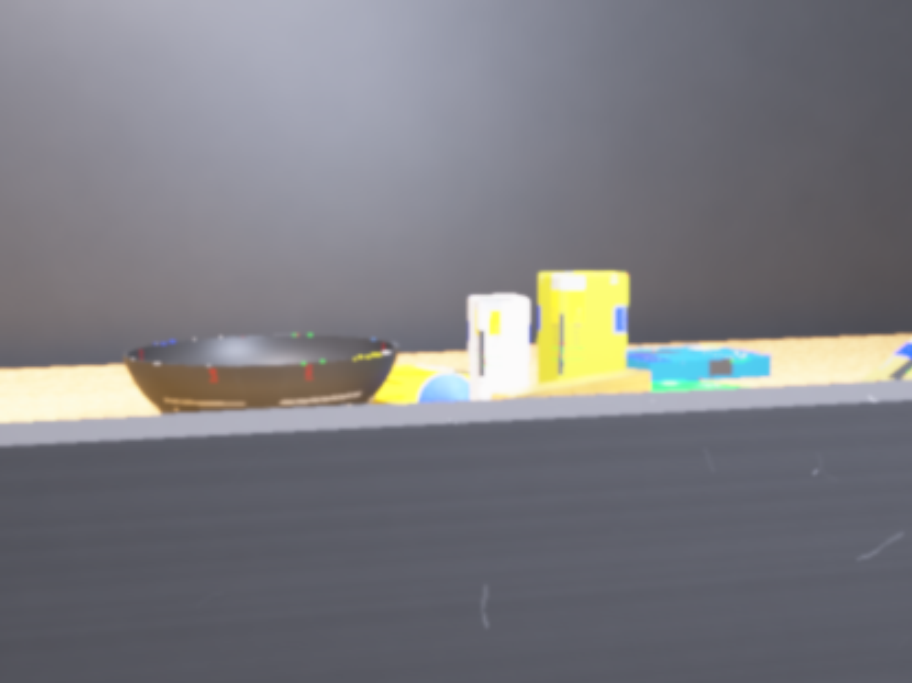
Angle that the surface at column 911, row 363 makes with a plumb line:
53 degrees
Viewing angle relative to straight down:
84 degrees
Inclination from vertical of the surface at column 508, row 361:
0 degrees
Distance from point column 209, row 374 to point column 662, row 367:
44.7 cm
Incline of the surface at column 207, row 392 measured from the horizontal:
63 degrees
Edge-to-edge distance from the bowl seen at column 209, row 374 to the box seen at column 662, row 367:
28.1 cm
